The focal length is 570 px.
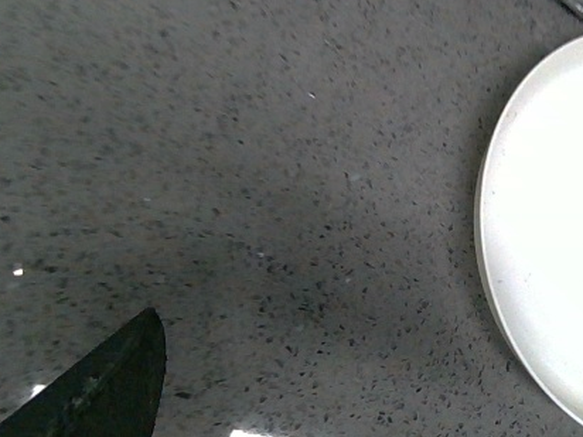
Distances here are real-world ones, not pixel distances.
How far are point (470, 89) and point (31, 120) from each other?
173mm

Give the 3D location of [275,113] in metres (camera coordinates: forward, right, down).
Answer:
(0.220, -0.006, -0.040)

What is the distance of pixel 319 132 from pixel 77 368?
0.15 meters

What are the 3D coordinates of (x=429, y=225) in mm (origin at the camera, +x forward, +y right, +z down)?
(225, 56, 3)

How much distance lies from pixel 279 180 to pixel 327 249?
0.105 ft

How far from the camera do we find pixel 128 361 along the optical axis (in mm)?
87

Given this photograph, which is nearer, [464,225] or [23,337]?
[23,337]

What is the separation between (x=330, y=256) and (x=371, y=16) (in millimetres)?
105

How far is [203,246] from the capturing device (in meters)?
0.20

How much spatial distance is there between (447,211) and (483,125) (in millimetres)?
44

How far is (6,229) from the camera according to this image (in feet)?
0.63

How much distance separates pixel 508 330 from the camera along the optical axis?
0.21m

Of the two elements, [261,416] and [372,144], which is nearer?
[261,416]

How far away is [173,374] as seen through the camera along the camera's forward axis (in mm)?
195

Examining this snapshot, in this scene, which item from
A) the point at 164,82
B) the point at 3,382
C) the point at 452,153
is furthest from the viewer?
the point at 452,153

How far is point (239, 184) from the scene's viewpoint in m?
0.21

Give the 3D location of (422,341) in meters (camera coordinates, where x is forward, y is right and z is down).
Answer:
(0.216, 0.051, 0.048)

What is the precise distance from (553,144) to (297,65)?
0.12 metres

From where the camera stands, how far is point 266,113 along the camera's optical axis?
8.62 inches

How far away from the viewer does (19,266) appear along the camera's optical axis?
190 millimetres

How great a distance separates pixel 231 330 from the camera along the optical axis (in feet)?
0.66

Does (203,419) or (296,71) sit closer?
(203,419)

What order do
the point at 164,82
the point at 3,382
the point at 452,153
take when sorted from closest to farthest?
1. the point at 3,382
2. the point at 164,82
3. the point at 452,153
